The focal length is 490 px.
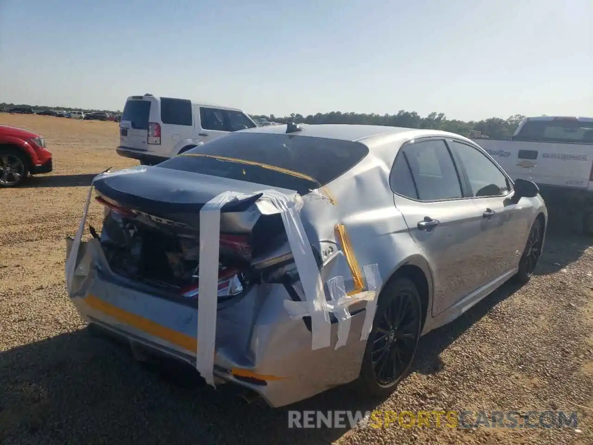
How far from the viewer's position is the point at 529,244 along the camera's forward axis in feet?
18.1

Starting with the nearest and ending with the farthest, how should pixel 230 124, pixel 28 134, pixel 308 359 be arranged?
1. pixel 308 359
2. pixel 28 134
3. pixel 230 124

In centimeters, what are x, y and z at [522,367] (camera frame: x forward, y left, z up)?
(376, -172, -110)

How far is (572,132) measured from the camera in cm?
970

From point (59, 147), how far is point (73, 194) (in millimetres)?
13982

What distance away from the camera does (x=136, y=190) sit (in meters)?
2.69

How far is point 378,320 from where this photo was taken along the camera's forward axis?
2854mm

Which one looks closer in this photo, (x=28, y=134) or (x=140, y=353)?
(x=140, y=353)

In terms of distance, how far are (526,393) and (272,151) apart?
2410 millimetres

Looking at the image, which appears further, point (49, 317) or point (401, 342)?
point (49, 317)

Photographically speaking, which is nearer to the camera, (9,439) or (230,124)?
(9,439)

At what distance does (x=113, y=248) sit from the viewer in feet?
10.1

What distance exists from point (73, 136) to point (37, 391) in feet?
100

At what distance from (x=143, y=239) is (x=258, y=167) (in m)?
0.83

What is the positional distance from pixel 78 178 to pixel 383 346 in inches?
436

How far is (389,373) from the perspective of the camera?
10.3 feet

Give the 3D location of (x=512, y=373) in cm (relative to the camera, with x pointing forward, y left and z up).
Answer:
(365, -160, -112)

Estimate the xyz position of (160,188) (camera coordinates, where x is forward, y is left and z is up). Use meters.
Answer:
(2.65, 0.73, 0.18)

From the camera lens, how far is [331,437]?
280 cm

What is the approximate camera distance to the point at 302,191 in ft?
8.93

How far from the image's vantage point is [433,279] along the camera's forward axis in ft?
11.0

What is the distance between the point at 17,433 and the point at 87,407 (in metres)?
0.36

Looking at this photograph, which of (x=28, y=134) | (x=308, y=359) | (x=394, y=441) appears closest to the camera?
(x=308, y=359)
